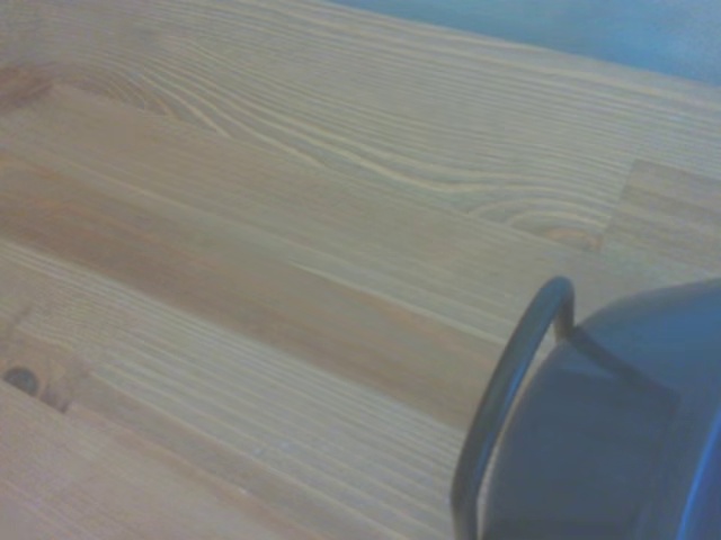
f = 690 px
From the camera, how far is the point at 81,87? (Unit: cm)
Maybe 35.8 cm.
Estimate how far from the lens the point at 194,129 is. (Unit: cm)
Approximately 32.9 cm.
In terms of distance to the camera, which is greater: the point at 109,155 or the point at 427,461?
Farther: the point at 109,155
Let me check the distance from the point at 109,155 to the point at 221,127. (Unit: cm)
Approximately 5.6 cm.
